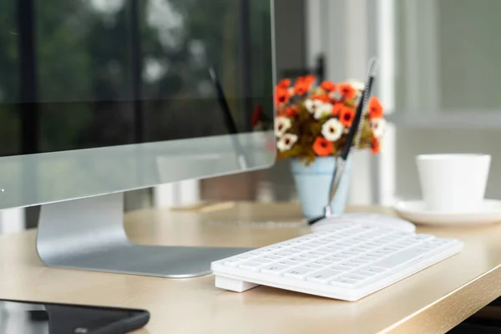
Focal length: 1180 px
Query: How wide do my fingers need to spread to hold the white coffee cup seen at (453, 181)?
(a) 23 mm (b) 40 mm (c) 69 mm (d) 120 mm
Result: c
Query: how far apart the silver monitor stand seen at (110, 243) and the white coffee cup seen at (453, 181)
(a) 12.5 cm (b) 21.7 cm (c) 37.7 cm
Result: c
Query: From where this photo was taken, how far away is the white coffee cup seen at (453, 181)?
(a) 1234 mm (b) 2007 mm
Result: a
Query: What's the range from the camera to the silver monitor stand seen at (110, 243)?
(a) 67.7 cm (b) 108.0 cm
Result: b
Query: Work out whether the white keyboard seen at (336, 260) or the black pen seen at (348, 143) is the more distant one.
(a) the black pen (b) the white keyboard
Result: a
